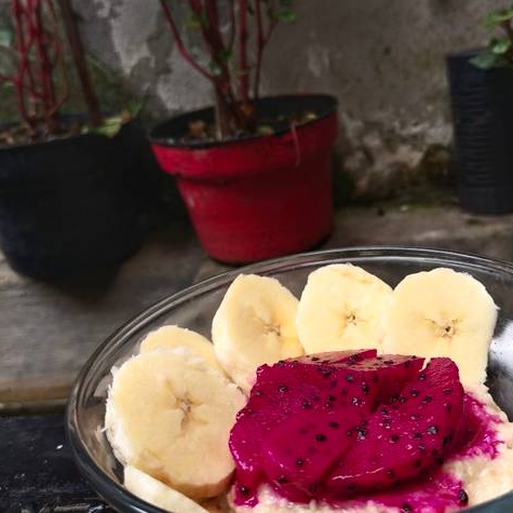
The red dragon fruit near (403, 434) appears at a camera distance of 23 cm.
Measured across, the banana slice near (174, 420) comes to 3 cm.
